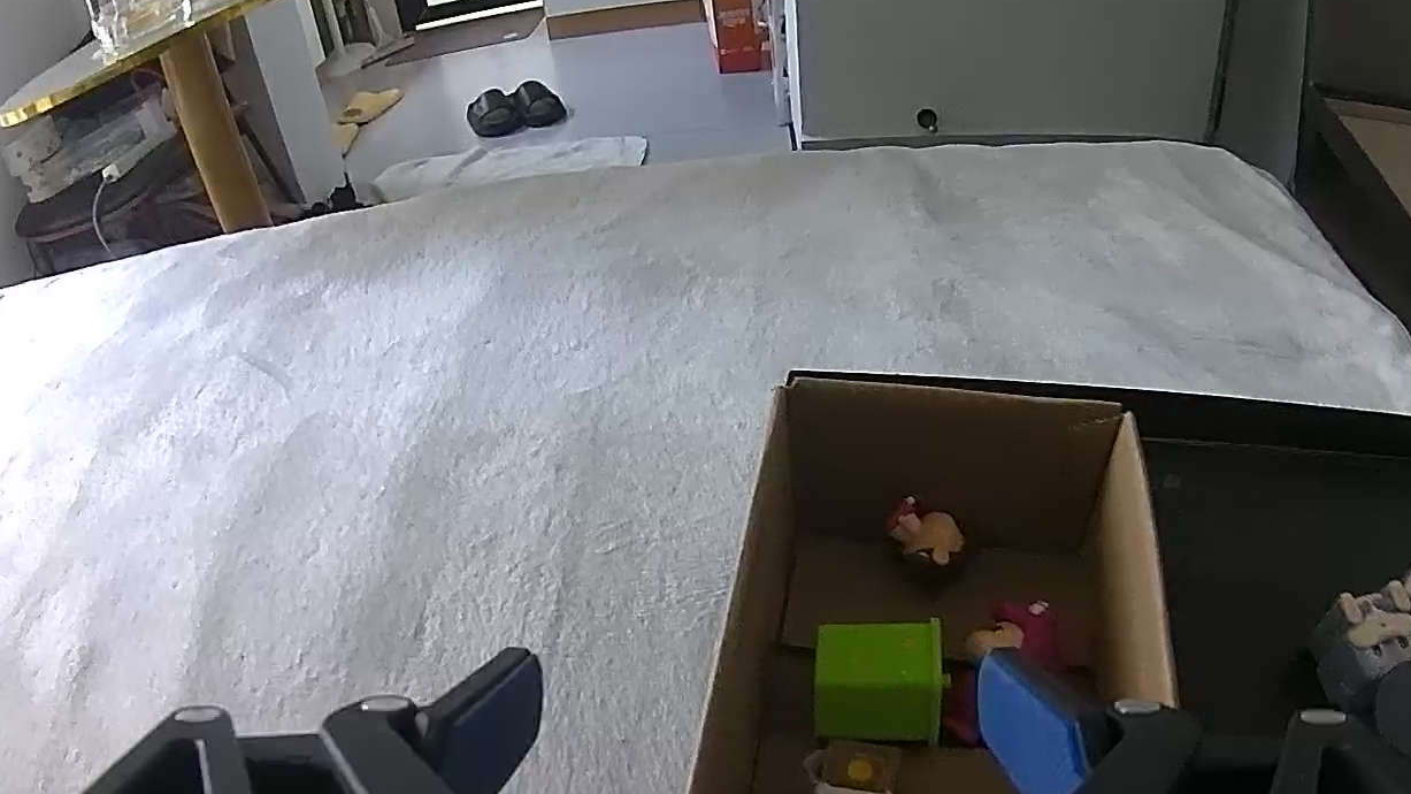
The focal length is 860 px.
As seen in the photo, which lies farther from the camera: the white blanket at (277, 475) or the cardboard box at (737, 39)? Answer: The cardboard box is further away.
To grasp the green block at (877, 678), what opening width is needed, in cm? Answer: Close to 4.9 cm.
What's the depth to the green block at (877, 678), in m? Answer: Around 0.303 m.
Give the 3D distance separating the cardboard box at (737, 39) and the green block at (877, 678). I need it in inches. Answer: About 80.8 in.
